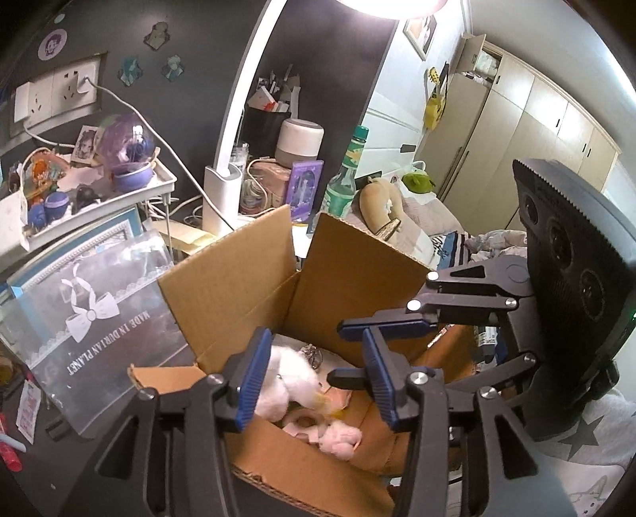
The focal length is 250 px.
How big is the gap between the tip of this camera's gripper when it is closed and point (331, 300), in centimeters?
10.9

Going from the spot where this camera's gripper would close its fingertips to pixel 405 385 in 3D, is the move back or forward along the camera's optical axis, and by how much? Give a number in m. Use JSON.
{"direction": "back", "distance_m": 0.055}

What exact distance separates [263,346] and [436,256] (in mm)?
1254

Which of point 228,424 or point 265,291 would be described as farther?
point 265,291

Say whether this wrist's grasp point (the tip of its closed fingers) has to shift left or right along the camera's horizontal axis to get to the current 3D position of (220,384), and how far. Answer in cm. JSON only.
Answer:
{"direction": "left", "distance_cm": 3.4}

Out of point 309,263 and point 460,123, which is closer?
point 309,263

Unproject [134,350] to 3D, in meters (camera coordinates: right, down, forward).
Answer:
(-0.198, 0.089, 0.199)

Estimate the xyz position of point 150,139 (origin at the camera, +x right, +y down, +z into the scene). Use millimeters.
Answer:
(-176, -136, 187)

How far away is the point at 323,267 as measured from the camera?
223 mm

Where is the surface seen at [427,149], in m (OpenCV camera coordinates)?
(1.161, -1.254, 2.155)

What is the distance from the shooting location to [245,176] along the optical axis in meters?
0.444

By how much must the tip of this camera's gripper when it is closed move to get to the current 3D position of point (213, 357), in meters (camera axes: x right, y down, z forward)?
(-0.077, 0.032, 0.033)

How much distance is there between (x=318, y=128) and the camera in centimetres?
43.7

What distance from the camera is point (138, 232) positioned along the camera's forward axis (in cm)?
23.1

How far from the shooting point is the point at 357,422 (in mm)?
236

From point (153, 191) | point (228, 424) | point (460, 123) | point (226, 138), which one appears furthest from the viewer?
point (460, 123)

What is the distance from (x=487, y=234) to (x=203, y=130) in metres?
1.668

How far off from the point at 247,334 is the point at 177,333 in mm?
111

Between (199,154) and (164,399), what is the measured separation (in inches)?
19.16

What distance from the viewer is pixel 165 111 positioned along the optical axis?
29.8cm

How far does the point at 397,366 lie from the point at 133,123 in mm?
303

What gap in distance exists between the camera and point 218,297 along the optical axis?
158 mm

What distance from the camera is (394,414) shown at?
67 mm

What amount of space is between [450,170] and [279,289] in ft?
8.482

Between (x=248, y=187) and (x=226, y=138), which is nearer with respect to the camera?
(x=226, y=138)

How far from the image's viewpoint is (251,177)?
447 millimetres

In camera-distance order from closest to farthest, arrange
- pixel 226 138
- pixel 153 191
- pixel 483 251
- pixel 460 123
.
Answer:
1. pixel 153 191
2. pixel 226 138
3. pixel 483 251
4. pixel 460 123
